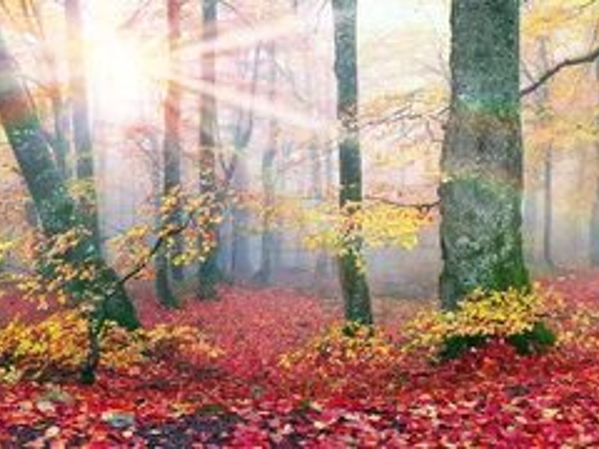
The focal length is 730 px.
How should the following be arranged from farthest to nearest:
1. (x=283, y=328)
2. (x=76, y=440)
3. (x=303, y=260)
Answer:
(x=303, y=260) → (x=283, y=328) → (x=76, y=440)

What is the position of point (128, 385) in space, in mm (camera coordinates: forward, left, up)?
(8532, 1890, -1813)

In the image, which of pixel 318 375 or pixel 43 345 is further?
pixel 318 375

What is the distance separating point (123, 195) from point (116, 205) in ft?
10.3

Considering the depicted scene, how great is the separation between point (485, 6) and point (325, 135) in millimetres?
5345

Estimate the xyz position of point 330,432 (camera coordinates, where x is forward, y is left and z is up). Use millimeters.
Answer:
(5486, -246, -1558)

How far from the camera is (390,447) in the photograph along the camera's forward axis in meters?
5.19

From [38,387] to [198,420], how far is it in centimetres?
240

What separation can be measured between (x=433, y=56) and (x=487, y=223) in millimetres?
20392

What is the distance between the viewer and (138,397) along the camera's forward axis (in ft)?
24.8

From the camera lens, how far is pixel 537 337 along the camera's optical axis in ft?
24.9

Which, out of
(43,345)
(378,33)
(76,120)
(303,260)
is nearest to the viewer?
(43,345)

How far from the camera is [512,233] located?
24.5 ft

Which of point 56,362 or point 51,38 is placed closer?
point 56,362

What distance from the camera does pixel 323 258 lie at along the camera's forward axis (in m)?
25.4

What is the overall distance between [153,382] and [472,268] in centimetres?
413

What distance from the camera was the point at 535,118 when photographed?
18.4m

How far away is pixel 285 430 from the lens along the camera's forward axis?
5494mm

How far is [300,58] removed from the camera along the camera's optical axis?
25.8m

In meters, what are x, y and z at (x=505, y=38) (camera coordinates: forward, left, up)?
(7.08, -2.05, 1.85)

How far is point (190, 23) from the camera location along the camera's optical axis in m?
19.5

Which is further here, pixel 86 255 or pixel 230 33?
pixel 230 33

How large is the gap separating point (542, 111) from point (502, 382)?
34.5ft
